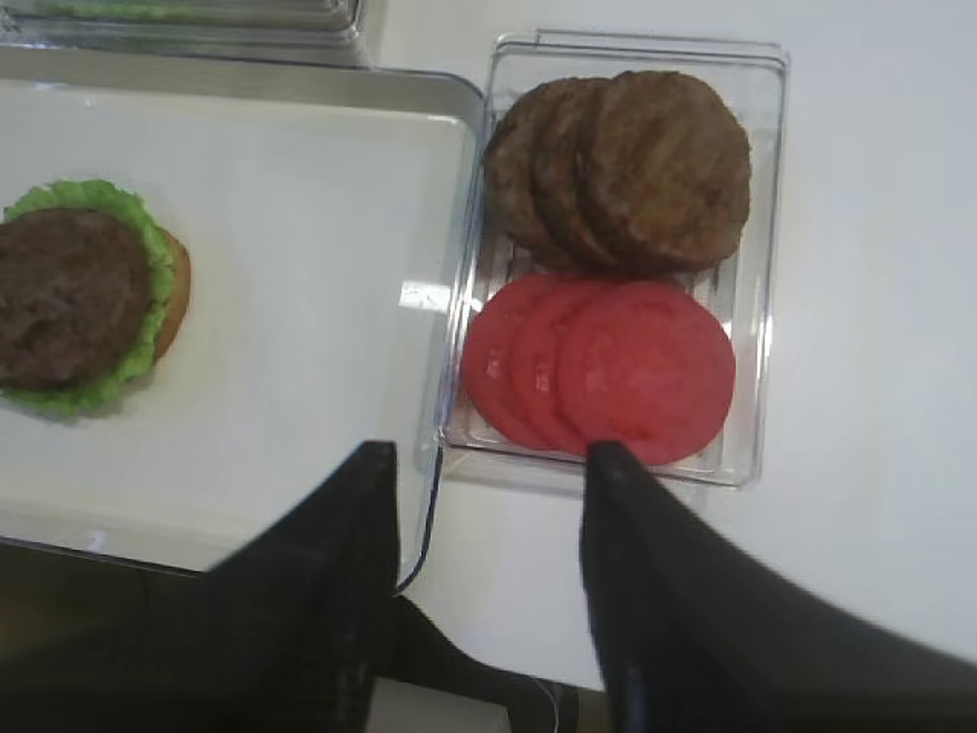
- How far must the jaws travel forward to reach the level of the patty-and-tomato container @ <764, 275>? Roughly is fine.
- 24 centimeters
- Relative to my gripper, is the patty-and-tomato container @ <764, 275> on the left or the right?
- right
